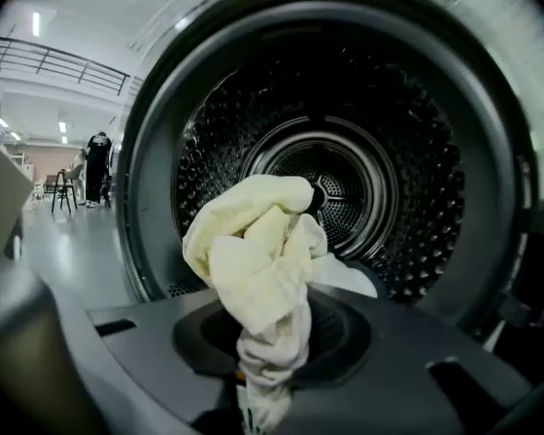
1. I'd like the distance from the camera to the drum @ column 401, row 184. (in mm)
around 342 mm
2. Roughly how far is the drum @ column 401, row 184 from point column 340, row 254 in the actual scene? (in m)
around 0.311 m
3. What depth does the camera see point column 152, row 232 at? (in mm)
around 175 mm
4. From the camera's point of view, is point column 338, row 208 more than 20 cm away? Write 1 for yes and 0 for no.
1
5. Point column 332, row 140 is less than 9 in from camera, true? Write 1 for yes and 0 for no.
0
